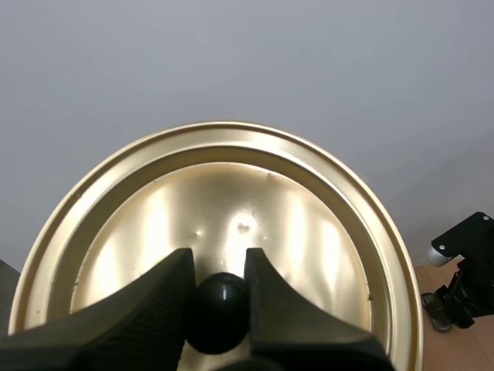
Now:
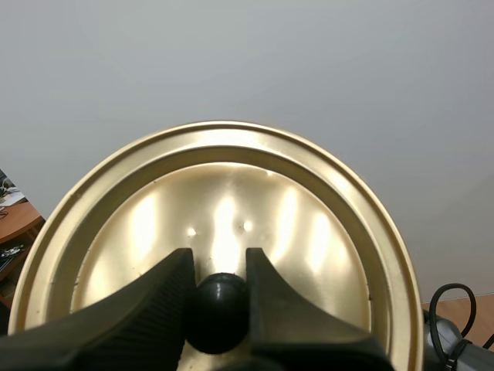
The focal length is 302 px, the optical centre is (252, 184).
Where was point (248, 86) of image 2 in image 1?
[195, 14]
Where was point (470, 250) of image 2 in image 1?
[435, 221]
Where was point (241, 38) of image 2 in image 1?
out of view
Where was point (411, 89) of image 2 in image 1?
[406, 34]
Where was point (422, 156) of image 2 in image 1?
[406, 121]
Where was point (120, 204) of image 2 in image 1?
moved
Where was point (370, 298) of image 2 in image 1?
moved
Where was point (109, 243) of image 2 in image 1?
moved
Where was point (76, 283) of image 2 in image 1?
moved
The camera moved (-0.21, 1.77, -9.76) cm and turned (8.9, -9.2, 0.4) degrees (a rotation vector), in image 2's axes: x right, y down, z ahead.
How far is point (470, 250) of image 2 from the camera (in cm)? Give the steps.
Same point in image 1: (435, 221)
Lens distortion: small
Corrected for the turn = (435, 221) rotated by (-8.9, 9.2, -0.4) degrees = (518, 276)
Shift in x = 518 - 470 = 48 px
Pixels from centre = 518 - 252 = 266 px
Depth = (focal length * move right - pixels from centre * move ahead) / shift = (302 * (-0.21) - 266 * (-9.76)) / 48 = (-63.42 - (-2596.16)) / 48 = 2532.74 / 48 = 52.8 cm
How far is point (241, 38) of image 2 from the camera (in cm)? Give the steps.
Same point in image 1: out of view, so can't triangulate
Estimated depth ~ 38.3 cm
